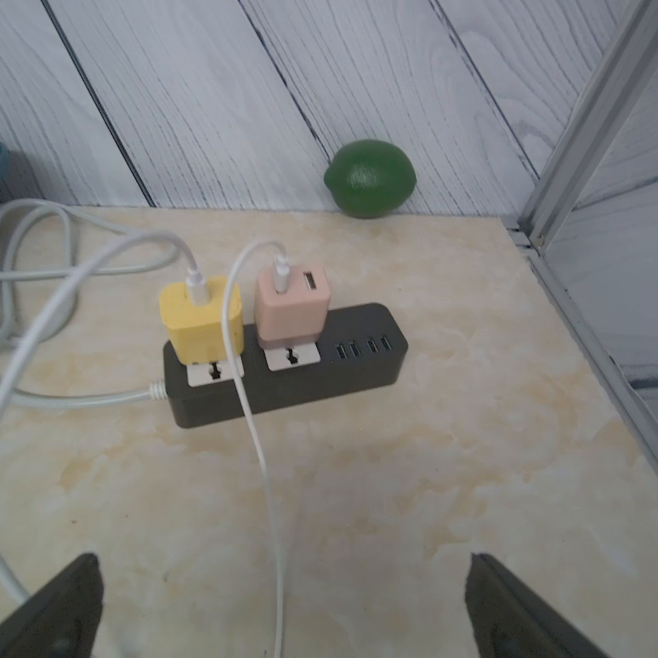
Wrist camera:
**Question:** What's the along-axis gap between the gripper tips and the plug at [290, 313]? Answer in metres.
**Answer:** Approximately 0.126 m

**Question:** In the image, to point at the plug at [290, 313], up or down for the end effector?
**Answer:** Up

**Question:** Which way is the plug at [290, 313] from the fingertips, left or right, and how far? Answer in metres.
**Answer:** 0.004 m left

